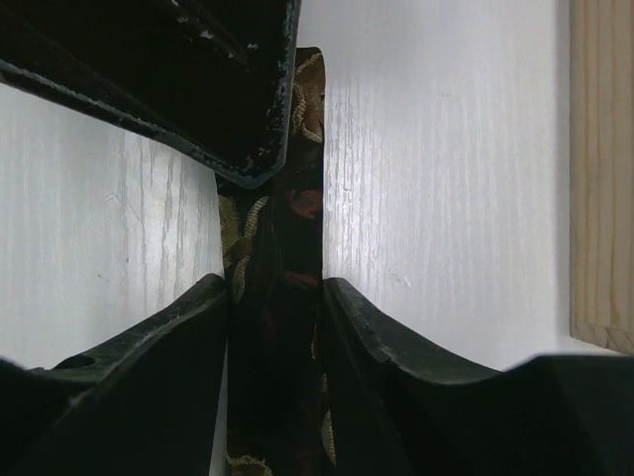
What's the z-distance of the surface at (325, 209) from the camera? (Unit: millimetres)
153
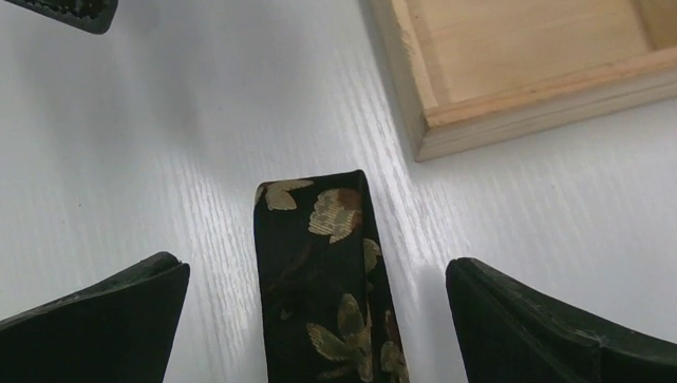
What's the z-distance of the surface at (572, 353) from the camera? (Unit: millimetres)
78
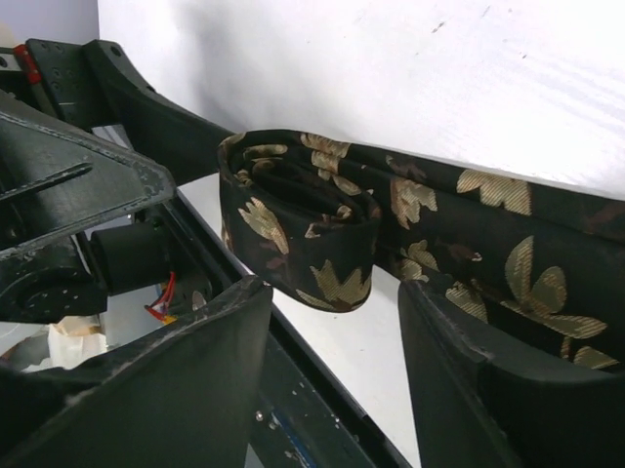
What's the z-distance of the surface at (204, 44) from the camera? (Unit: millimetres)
300
